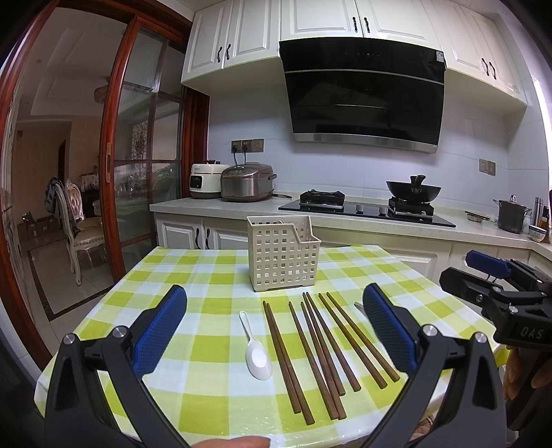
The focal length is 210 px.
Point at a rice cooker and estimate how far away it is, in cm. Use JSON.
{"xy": [206, 174], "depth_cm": 123.8}
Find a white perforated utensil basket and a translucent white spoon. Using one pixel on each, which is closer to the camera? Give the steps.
White perforated utensil basket: pixel (284, 247), depth ≈ 43.1 cm
Translucent white spoon: pixel (259, 364), depth ≈ 23.3 cm
Comparison: 23.3 < 43.1
Answer: translucent white spoon
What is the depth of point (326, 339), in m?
0.295
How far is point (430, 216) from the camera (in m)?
0.813
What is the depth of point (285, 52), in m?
0.863
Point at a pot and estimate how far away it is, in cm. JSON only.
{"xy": [414, 193], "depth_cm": 80.7}
